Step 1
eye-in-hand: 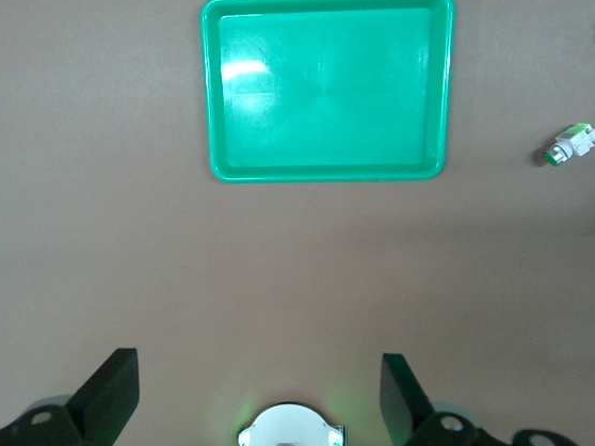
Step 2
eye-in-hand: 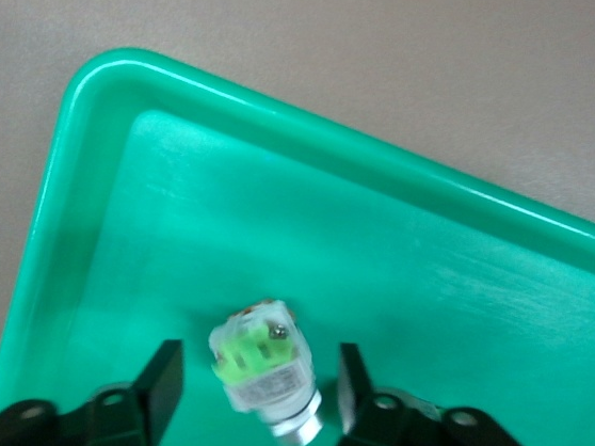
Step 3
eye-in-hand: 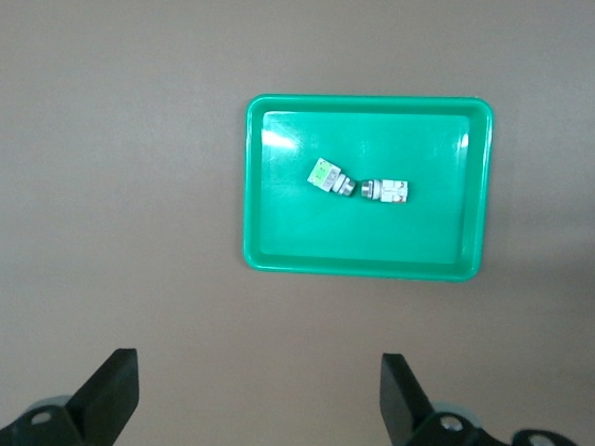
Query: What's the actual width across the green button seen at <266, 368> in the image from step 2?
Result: 4.0 cm
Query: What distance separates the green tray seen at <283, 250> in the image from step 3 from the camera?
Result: 62.6 cm
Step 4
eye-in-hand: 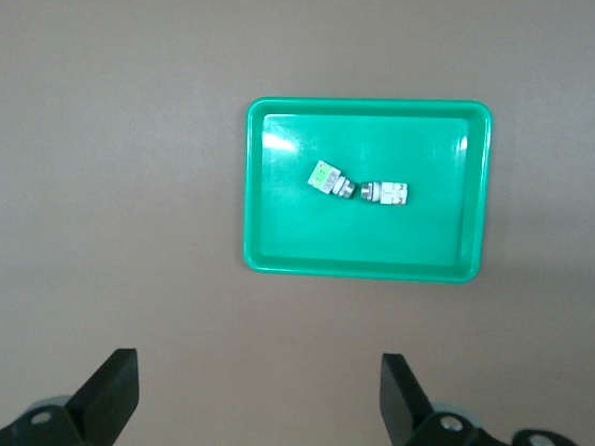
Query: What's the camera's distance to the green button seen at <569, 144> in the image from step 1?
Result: 56.3 cm
